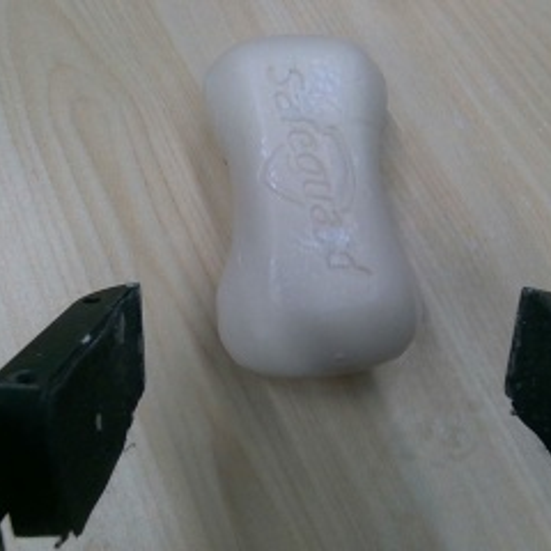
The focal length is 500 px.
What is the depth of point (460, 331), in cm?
14.8
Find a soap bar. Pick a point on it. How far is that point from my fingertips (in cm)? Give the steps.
Where the fingertips would meet: pixel (316, 304), depth ≈ 11.2 cm
Soap bar: pixel (313, 196), depth ≈ 12.0 cm
Forward = object depth − fingertip depth = 12.0 − 11.2 = 0.8 cm
Right of the fingertips ≈ 0.0 cm
Down from the fingertips ≈ -2.5 cm
Total distance = √(forward² + right² + down²) = √(0.8² + 0.0² + (-2.5)²) = 2.6 cm
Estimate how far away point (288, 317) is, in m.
0.115
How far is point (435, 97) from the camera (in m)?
0.165
